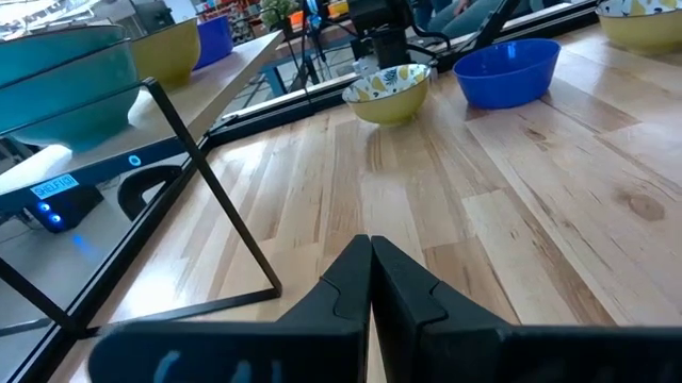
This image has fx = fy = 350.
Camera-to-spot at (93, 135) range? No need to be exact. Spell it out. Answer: Twenty-five centimetres
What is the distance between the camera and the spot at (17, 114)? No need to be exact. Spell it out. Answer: Twenty-two centimetres
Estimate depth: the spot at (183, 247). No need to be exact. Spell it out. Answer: Thirty-eight centimetres
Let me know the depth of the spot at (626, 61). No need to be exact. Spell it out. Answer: Forty-two centimetres
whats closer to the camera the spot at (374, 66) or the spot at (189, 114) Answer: The spot at (189, 114)
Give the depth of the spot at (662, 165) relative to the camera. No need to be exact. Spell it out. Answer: Twenty-six centimetres
